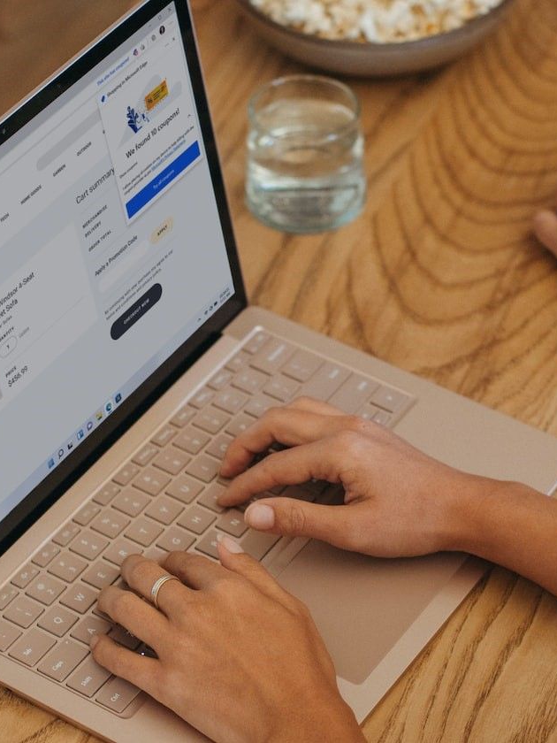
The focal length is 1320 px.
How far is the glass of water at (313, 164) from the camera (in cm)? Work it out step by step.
Edges: (303, 74), (303, 235)
Real span ≈ 14.2 cm
Apparent span = 235 - 74 = 161 px
Distance from the camera = focal length * real span / apparent span = 1320 * 14.2 / 161 = 116.4 cm
